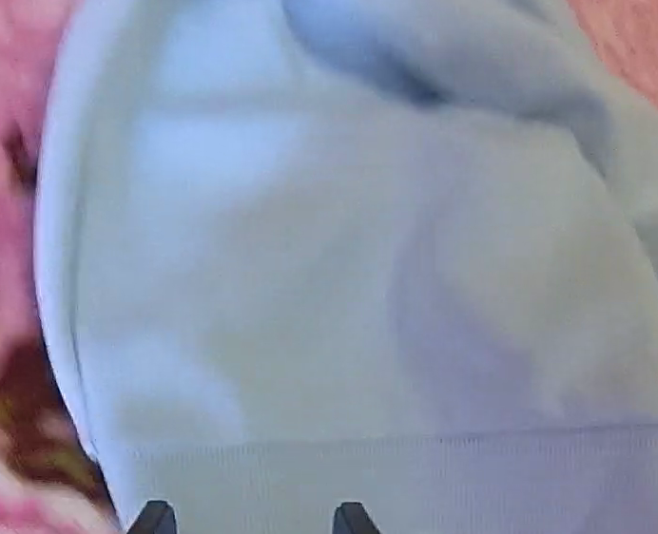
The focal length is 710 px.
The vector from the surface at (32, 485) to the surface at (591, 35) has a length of 15 in.
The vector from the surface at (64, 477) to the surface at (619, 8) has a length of 17 in.
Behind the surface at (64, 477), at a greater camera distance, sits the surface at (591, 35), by 9 in.
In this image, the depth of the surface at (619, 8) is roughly 17 in.
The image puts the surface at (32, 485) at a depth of 7 in.
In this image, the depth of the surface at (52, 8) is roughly 10 in.
